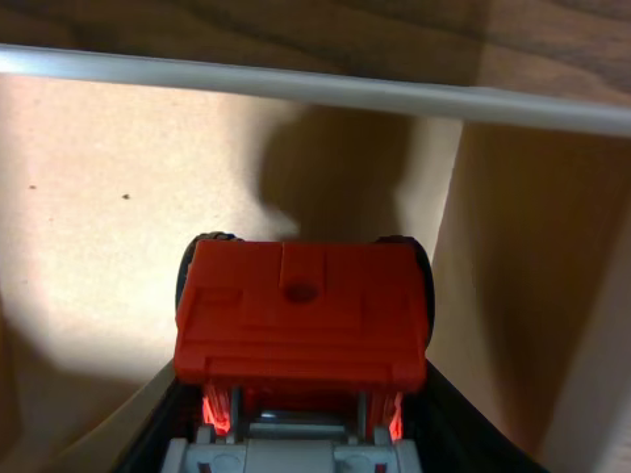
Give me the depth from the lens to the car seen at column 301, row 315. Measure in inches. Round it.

3

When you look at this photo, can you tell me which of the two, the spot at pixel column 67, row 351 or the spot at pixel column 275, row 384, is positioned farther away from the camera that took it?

spot at pixel column 67, row 351

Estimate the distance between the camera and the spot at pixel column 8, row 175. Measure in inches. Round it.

6

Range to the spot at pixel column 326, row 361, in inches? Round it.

3

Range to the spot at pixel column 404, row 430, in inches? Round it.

3

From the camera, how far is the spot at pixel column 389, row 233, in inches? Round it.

6

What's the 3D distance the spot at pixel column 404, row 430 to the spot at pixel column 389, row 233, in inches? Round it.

3

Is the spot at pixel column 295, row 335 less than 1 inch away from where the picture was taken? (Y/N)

N

